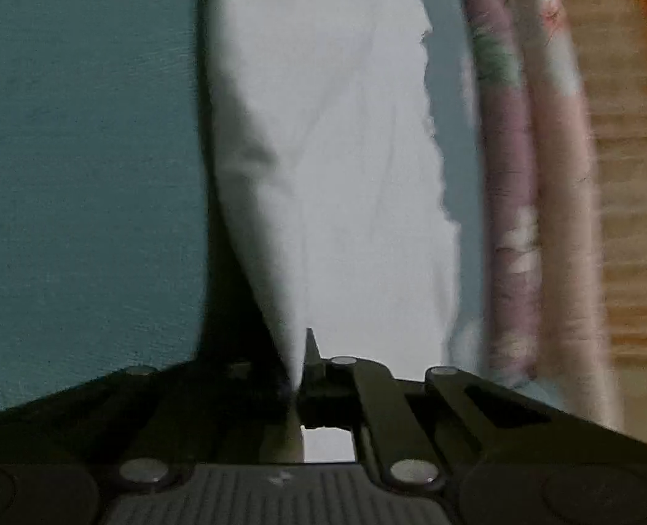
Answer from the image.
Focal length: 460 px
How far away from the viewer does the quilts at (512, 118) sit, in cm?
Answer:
75.8
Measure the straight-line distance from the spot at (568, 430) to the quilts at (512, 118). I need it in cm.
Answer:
80.4
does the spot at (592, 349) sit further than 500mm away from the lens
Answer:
Yep.
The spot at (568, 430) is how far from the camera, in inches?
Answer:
2.8
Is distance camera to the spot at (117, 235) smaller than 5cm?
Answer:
Nope.
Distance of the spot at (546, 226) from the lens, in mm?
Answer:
781
